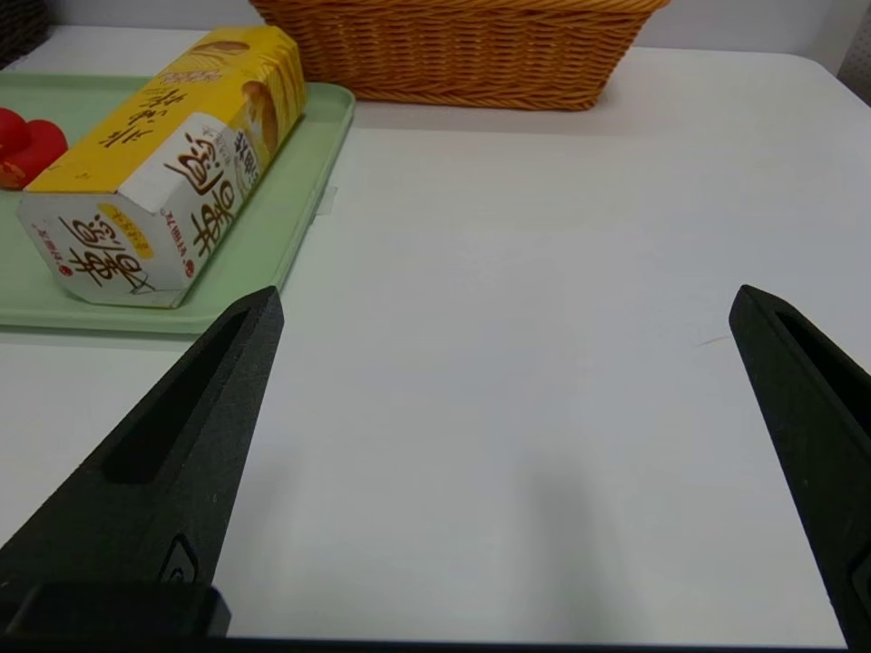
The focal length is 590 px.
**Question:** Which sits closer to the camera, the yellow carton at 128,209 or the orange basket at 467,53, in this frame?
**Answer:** Going with the yellow carton.

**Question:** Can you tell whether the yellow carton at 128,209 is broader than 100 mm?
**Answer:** Nope.

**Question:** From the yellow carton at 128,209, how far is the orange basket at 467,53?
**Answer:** approx 27 cm

